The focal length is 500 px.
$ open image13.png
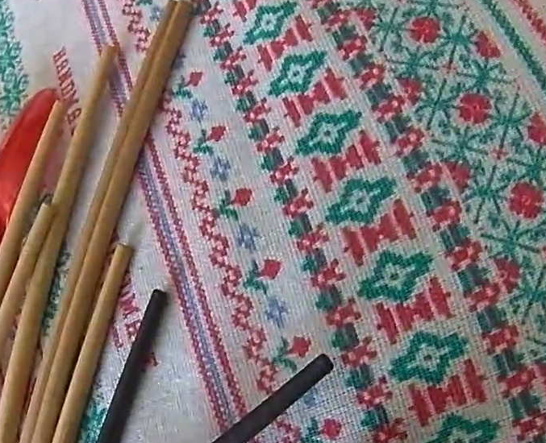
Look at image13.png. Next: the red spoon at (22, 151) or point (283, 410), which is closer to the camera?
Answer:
Point (283, 410)
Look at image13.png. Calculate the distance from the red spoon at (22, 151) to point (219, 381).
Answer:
About 9.9 cm
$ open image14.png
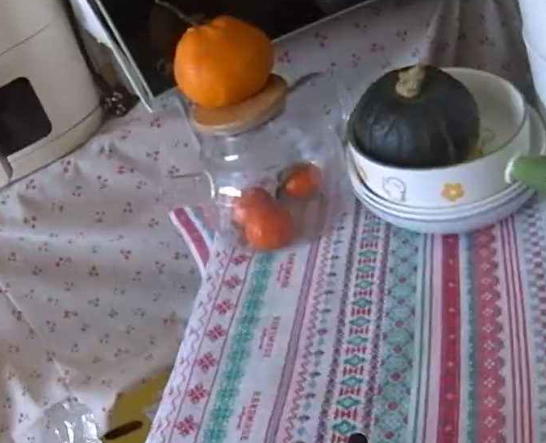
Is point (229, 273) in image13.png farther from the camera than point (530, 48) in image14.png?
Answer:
No
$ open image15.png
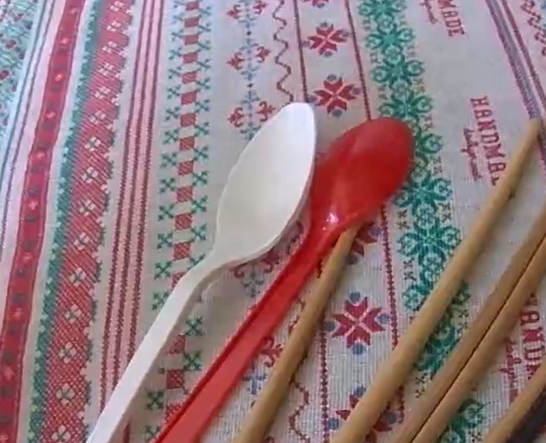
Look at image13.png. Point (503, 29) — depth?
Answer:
About 11.9 cm
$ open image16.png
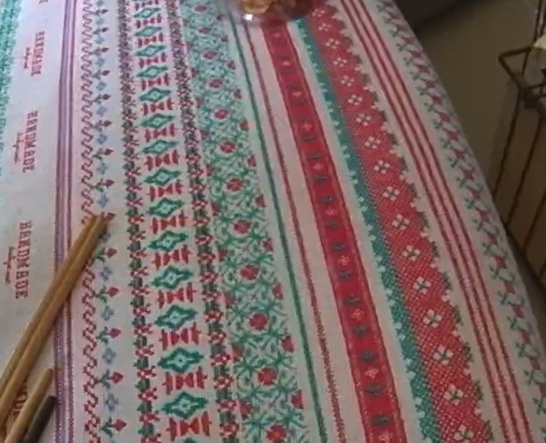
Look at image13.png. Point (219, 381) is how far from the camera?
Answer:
About 13.7 cm
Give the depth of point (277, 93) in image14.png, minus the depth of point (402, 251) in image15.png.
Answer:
31.3 cm
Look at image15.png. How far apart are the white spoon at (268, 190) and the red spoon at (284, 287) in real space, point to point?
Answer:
About 3.3 cm
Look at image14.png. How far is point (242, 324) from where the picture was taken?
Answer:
About 47.6 cm
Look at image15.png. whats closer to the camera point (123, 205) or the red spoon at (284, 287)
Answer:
The red spoon at (284, 287)
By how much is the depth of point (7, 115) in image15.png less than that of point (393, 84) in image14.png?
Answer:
19.6 cm
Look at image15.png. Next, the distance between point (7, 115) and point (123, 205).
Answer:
About 10.2 cm
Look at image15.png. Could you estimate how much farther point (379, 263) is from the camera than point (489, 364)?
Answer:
About 2.5 cm
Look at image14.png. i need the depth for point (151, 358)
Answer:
About 72.8 cm
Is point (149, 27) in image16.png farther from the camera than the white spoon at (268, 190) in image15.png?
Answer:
Yes
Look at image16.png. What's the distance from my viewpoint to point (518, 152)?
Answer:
About 47.5 cm
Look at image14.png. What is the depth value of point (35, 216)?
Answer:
About 65.0 cm
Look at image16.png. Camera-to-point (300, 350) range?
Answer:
About 21.8 cm
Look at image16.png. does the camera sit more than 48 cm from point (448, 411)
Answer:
No
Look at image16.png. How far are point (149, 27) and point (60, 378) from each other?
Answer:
About 21.1 cm
